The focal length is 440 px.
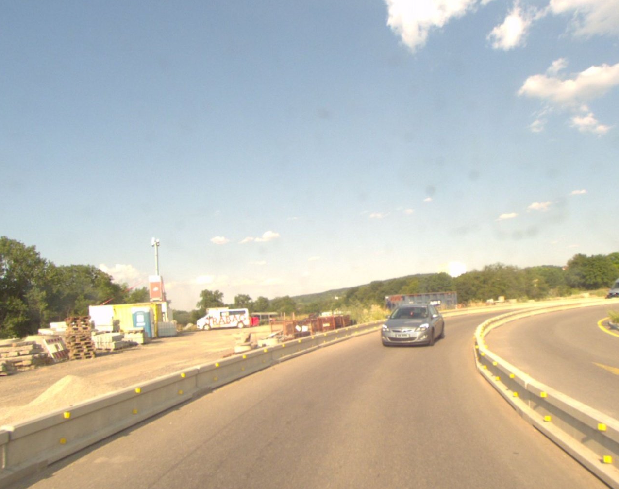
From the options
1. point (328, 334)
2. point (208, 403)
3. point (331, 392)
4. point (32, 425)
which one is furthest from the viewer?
point (328, 334)

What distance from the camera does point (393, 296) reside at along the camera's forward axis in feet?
124

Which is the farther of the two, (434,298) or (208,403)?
(434,298)

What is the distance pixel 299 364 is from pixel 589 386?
23.7 ft

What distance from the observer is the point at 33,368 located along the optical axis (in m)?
15.3

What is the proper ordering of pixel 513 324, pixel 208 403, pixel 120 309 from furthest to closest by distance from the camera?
pixel 120 309, pixel 513 324, pixel 208 403

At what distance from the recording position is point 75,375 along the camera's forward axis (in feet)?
43.9

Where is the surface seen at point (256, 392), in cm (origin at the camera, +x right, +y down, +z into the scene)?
(-103, 291, 842)

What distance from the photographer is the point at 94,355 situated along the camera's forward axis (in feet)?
63.1

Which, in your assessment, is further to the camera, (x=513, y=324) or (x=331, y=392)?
(x=513, y=324)

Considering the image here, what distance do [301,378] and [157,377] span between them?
14.9ft

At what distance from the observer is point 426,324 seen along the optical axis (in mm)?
15313

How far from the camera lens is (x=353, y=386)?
868 cm

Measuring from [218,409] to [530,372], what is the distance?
6.86 meters

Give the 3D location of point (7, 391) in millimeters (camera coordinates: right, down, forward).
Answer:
(-7541, 3691, 11084)

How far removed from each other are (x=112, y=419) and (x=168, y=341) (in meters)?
24.1

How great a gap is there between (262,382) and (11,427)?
473cm

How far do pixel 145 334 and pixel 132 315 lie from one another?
22.6ft

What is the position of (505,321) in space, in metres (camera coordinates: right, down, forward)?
(11.01, 4.31, 23.83)

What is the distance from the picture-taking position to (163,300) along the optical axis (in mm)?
39278

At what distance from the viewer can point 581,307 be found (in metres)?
36.9

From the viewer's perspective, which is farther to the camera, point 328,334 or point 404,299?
point 404,299

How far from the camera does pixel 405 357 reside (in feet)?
41.5
